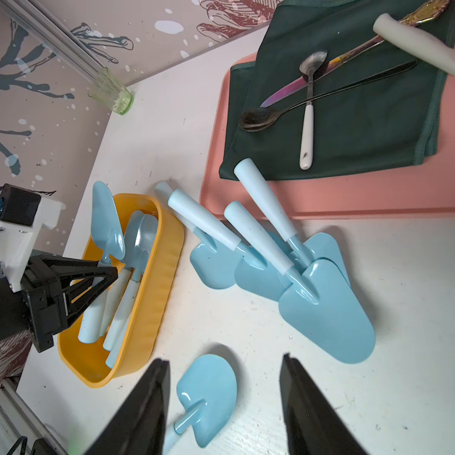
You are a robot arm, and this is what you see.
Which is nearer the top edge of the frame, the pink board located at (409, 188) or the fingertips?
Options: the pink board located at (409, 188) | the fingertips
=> the pink board located at (409, 188)
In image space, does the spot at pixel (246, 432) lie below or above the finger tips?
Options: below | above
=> below
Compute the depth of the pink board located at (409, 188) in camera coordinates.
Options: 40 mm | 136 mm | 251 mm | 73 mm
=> 251 mm
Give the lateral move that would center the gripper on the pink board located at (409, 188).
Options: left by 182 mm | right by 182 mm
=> right by 182 mm
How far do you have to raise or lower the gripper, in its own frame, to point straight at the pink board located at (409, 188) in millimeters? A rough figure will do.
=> Up by 5 mm.
